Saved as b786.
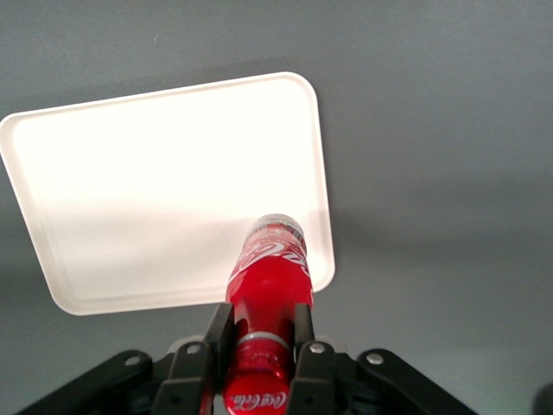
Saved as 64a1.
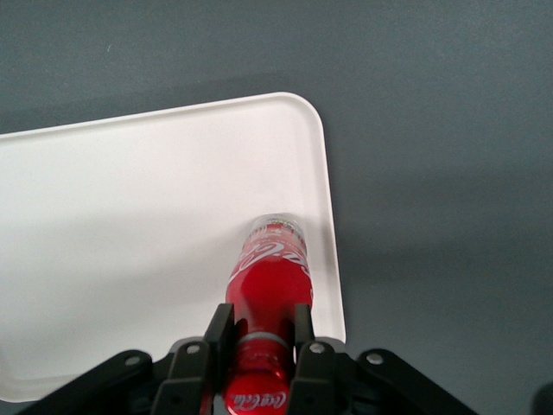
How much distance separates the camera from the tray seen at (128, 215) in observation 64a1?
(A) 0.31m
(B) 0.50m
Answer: A
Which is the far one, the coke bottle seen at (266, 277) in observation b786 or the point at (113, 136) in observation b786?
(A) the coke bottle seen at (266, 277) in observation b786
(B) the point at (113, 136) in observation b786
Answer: B
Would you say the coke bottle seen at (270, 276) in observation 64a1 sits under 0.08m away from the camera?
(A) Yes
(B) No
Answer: B
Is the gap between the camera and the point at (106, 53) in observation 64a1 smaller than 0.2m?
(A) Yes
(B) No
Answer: B
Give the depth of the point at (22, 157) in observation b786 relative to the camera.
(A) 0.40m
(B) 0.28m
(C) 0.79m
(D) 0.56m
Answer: A
